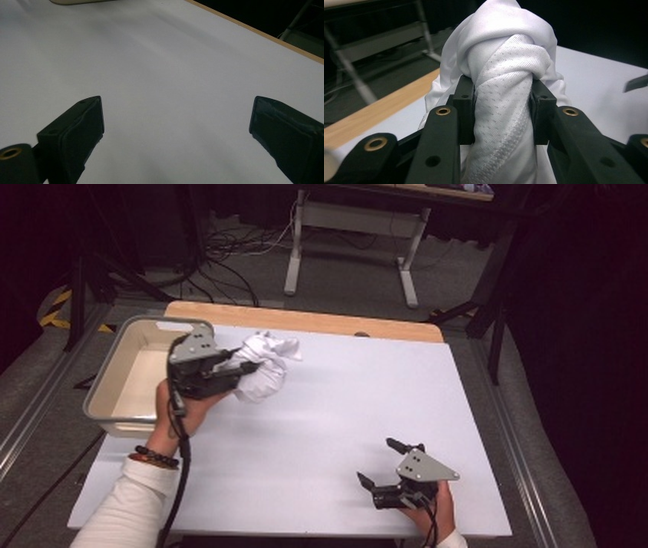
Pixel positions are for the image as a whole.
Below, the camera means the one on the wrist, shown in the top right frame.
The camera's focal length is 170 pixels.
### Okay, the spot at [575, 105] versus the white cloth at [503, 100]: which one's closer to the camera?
white cloth at [503, 100]

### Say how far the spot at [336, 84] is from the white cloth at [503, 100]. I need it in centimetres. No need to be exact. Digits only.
201

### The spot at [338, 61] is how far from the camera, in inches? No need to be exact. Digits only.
53

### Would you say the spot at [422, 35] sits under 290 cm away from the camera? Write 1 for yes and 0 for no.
1

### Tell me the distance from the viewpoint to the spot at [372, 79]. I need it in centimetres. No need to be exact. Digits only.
159

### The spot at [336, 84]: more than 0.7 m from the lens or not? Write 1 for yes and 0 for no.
1

